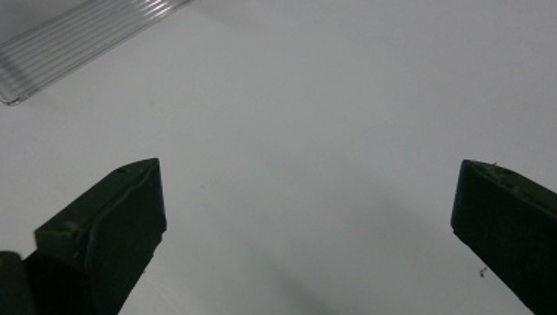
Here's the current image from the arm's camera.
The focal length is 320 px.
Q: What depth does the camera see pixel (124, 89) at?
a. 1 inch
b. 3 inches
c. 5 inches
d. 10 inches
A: d. 10 inches
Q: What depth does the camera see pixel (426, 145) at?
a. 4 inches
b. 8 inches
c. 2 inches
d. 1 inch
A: b. 8 inches
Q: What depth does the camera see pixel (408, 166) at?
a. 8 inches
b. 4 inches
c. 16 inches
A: a. 8 inches
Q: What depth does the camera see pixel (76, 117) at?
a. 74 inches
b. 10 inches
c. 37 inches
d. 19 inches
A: b. 10 inches
